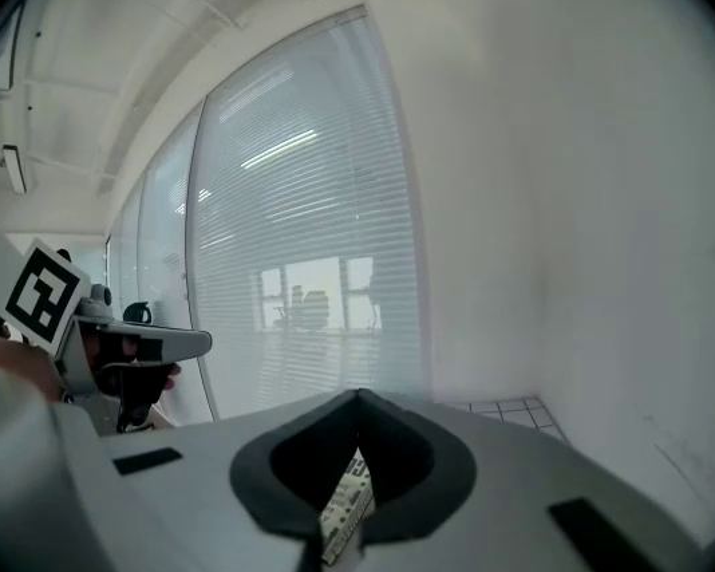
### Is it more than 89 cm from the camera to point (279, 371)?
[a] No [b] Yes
a

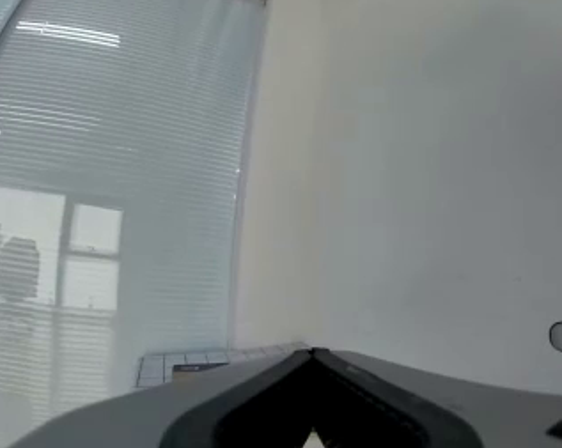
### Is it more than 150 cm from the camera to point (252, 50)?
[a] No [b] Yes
a

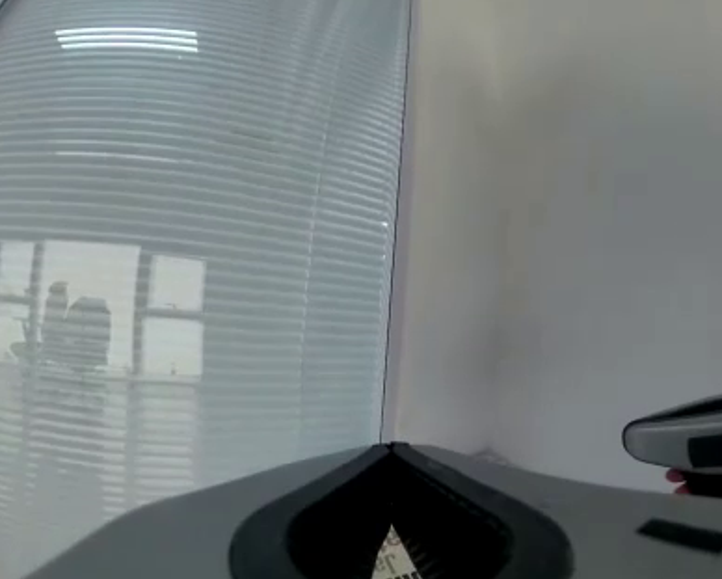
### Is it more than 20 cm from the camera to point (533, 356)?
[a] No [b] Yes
b

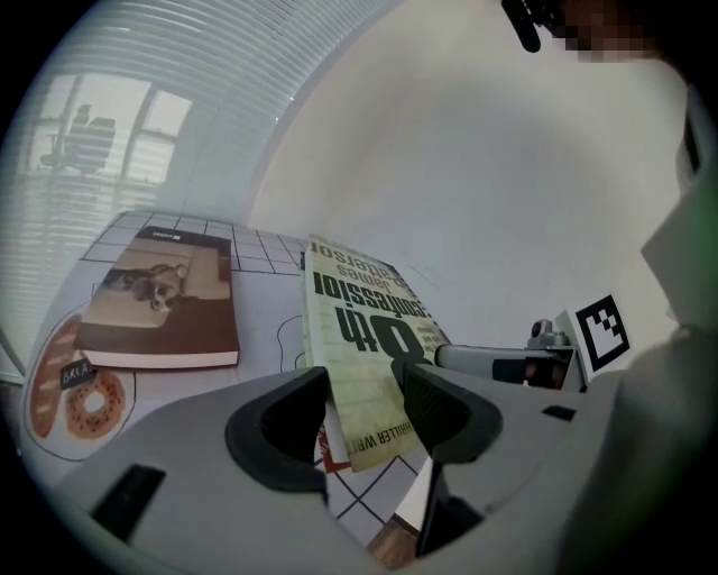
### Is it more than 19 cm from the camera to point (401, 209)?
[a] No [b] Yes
b

